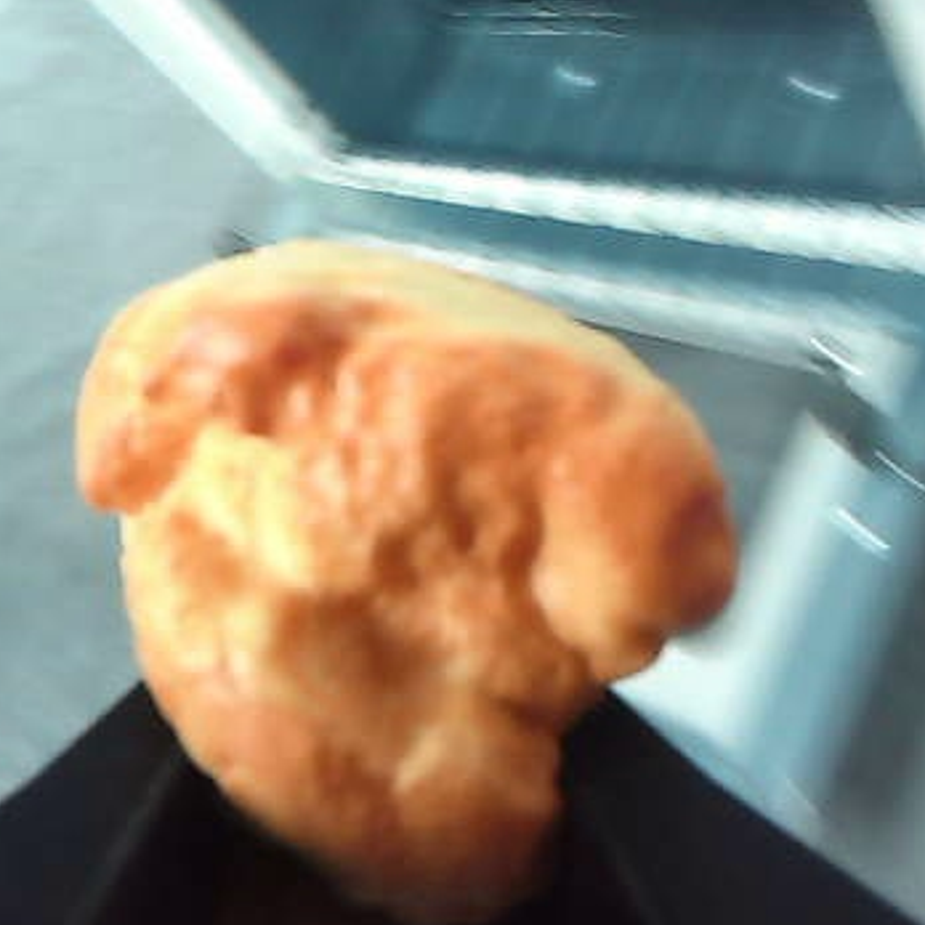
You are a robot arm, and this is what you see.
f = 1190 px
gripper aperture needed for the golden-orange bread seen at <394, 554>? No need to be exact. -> 44 mm
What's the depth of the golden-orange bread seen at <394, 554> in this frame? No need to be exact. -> 79 mm
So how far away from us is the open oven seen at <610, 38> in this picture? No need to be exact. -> 479 mm
